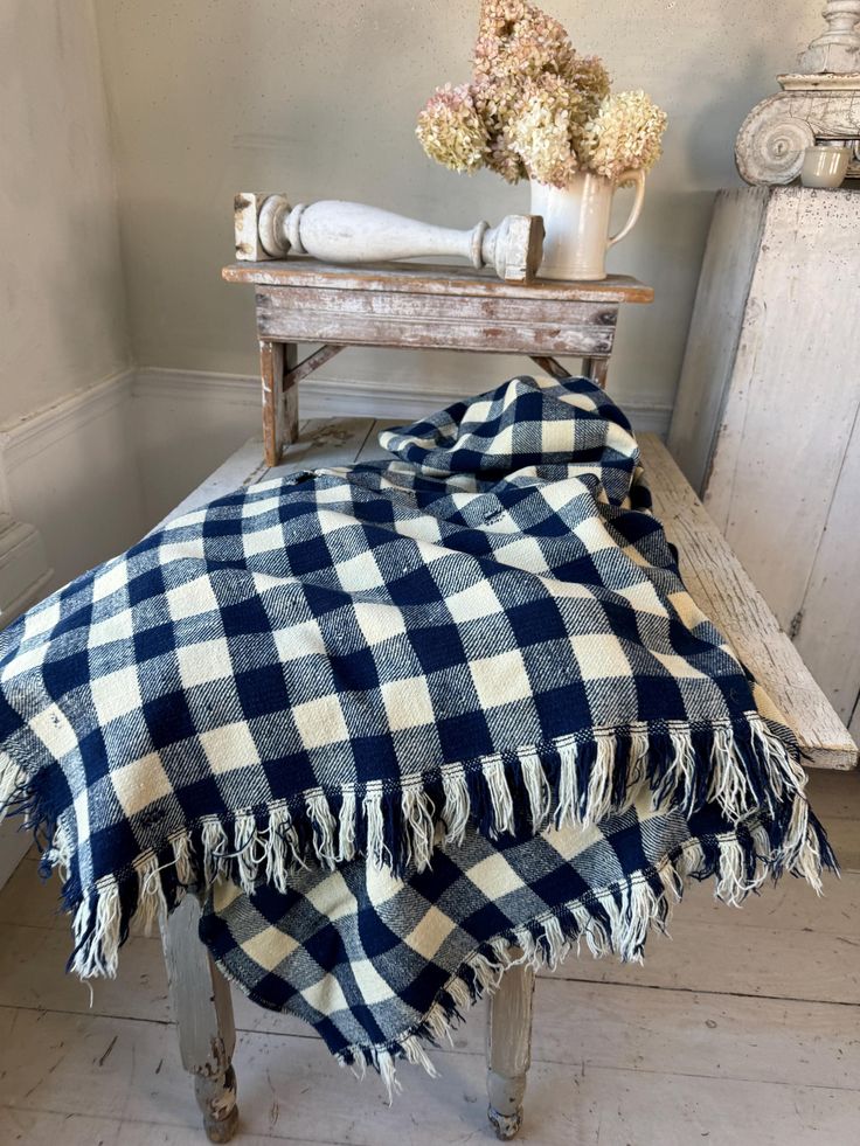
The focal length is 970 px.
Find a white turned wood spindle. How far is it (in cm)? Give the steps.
Position in the image: (380, 236)
Edge pixels: (237, 224), (541, 250)
Size in the image = √((541 − 237)² + (250 − 224)²) = 305 px
True size ≈ 49.6 cm
Distance = focal length × true size / size in the image = 970 × 49.6 / 305 = 157.7 cm
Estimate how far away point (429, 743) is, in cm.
102.1
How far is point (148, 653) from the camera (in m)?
1.044
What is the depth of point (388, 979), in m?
1.135
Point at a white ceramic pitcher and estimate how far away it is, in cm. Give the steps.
Position in the image: (581, 223)
Edge pixels: (546, 277), (629, 171)
Size in the image = √((629 − 546)² + (277 − 171)²) = 135 px
True size ≈ 22.1 cm
Distance = focal length × true size / size in the image = 970 × 22.1 / 135 = 158.8 cm
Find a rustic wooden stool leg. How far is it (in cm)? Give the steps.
Position in the image: (201, 1019)
Edge pixels: (185, 897), (224, 1140)
Size in the image = √((224 − 185)² + (1140 − 897)²) = 246 px
True size ≈ 33.3 cm
Distance = focal length × true size / size in the image = 970 × 33.3 / 246 = 131.3 cm
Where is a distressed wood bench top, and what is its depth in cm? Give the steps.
Position in the image: (431, 280)
Edge pixels: (224, 270), (652, 294)
Size in the image = √((652 − 224)² + (294 − 270)²) = 429 px
True size ≈ 68.7 cm
Distance = focal length × true size / size in the image = 970 × 68.7 / 429 = 155.3 cm
